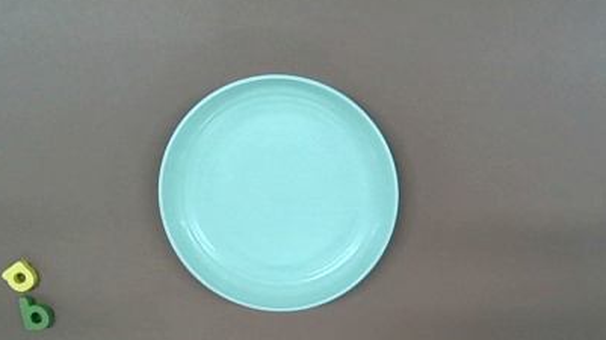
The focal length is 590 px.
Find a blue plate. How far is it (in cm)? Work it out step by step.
Position in the image: (280, 186)
Endpoints: (159, 193), (398, 193)
Apparent size = 398 − 159 = 239 px
Physical size ≈ 19.8 cm
Depth = focal length × physical size / apparent size = 590 × 19.8 / 239 = 48.9 cm
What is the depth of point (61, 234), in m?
0.520
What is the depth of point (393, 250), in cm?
52.1
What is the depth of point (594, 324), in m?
0.540
